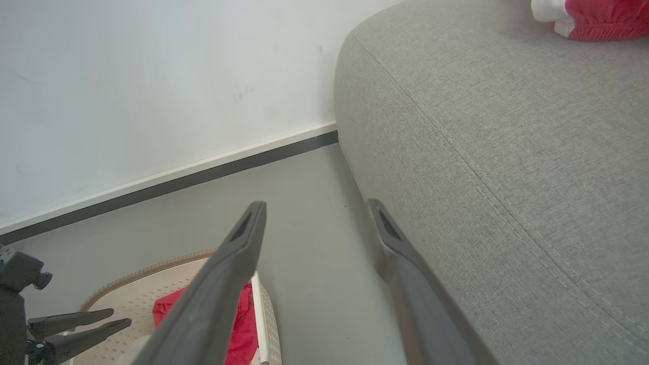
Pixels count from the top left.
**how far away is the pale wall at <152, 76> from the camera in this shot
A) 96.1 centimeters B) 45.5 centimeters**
B) 45.5 centimeters

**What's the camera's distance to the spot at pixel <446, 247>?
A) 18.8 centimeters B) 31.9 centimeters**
A) 18.8 centimeters

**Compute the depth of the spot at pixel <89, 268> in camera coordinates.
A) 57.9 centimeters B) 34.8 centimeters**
A) 57.9 centimeters

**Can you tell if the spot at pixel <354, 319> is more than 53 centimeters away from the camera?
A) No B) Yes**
A) No

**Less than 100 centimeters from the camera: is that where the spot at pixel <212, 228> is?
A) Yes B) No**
A) Yes

